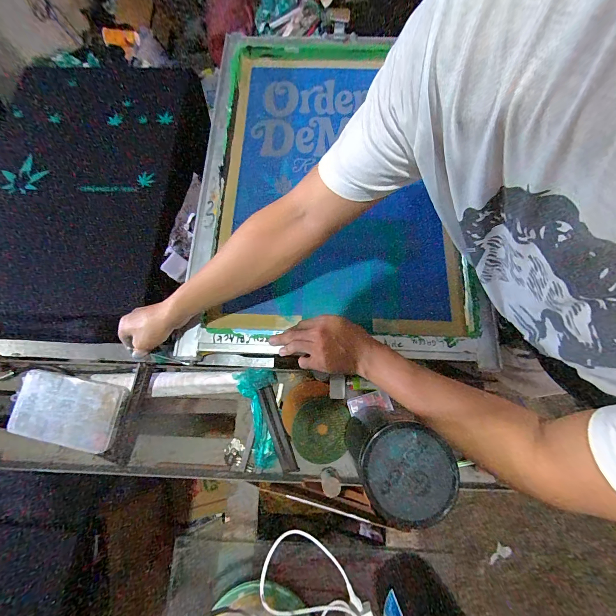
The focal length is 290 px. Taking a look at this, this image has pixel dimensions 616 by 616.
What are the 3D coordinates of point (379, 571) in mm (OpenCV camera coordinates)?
(101, 373, 412)

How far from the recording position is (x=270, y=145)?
637 millimetres

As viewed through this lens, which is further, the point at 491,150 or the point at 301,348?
the point at 301,348

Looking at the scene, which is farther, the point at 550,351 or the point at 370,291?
the point at 370,291

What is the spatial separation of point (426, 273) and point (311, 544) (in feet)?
1.580

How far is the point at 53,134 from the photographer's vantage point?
2.389 feet

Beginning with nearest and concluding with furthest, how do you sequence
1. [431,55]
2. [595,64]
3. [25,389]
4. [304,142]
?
[595,64], [431,55], [25,389], [304,142]

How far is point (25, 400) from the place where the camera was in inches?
18.86

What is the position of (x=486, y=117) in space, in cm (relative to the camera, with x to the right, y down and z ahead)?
(13.2, -14.0, 21.5)

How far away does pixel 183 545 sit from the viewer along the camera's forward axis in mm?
435

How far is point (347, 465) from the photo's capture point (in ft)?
1.489

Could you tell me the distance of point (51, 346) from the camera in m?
0.532

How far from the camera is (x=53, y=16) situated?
4.310ft

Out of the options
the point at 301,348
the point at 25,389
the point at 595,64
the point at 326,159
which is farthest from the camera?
the point at 25,389

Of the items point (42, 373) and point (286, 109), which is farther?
point (286, 109)

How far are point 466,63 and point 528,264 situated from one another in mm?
194

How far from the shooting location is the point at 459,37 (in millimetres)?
197

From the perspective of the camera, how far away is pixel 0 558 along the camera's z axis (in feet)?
1.525

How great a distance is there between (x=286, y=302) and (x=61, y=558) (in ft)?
1.849

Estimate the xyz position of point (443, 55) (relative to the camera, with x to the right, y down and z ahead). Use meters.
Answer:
(0.096, -0.178, 0.206)

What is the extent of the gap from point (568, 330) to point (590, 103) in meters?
0.205

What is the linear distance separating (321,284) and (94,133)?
0.725 m

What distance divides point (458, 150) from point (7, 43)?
7.329ft
